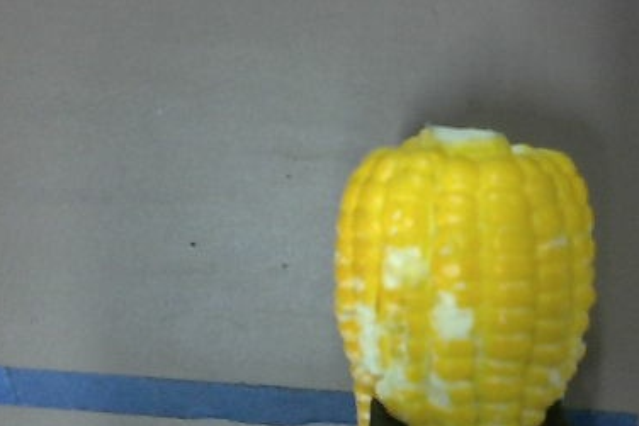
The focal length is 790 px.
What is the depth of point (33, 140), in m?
0.195
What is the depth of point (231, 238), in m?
0.193
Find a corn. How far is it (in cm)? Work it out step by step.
Location: (463, 262)
Edge pixels: (345, 347), (583, 347)
Apparent size = 583 - 345 = 238 px
Physical size ~ 4.5 cm
Depth = focal length * physical size / apparent size = 790 * 4.5 / 238 = 14.9 cm
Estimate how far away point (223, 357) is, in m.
0.196
